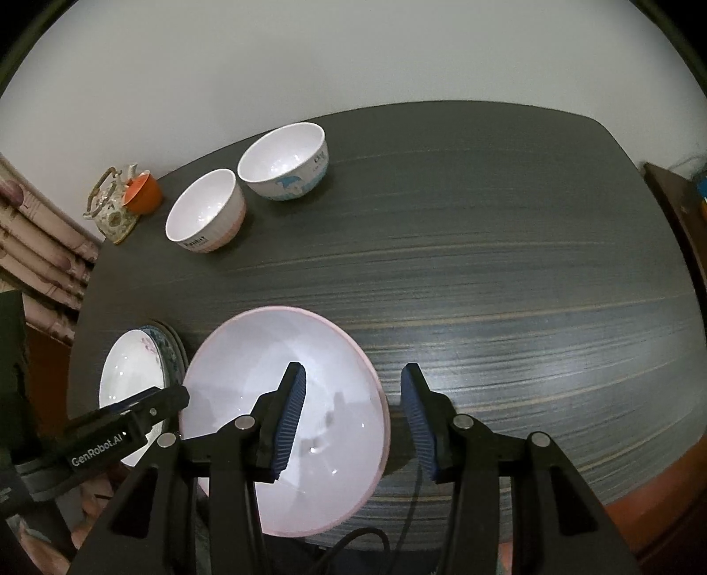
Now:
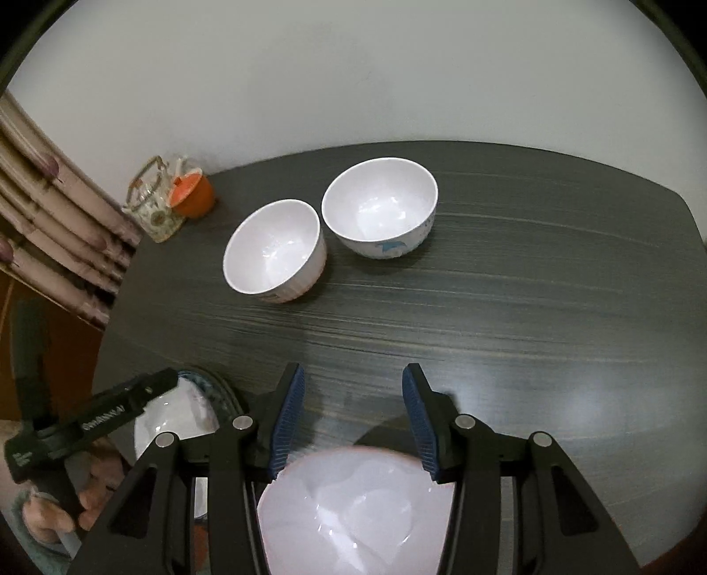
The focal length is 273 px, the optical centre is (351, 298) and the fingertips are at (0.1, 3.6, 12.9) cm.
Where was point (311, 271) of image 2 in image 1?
[231, 216]
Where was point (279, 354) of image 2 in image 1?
[213, 295]
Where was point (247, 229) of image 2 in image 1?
[184, 200]
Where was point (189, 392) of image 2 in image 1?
[143, 345]
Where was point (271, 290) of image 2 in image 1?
[198, 233]
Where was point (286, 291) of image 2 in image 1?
[212, 233]
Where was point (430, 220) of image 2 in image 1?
[320, 157]
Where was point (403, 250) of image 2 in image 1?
[302, 186]
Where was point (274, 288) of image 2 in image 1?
[200, 230]
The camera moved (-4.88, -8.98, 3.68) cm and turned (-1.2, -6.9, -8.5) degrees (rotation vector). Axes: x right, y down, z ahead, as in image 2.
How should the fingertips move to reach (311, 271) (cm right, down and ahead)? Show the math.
In image 1: (231, 216)
Lens distortion: too large to triangulate
Depth ≈ 24.3 cm
Right of the camera = (x - centre x) · depth / focal length = (311 - 351) · 24.3 / 273 = -3.6 cm
Down from the camera = (y - centre y) · depth / focal length = (271 - 298) · 24.3 / 273 = -2.4 cm
From the fingertips = (right, down, depth) - fingertips = (-3.6, -2.4, 24.3) - (0.1, 3.6, 12.9) = (-3.7, -6.0, 11.4) cm
Between the fingers? no
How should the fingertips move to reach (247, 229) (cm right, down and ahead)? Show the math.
In image 1: (184, 200)
Lens distortion: too large to triangulate
Depth ≈ 28.3 cm
Right of the camera ≈ -11.7 cm
Down from the camera ≈ -7.7 cm
From the fingertips = (right, down, depth) - fingertips = (-11.7, -7.7, 28.3) - (0.1, 3.6, 12.9) = (-11.8, -11.3, 15.4) cm
Between the fingers? no
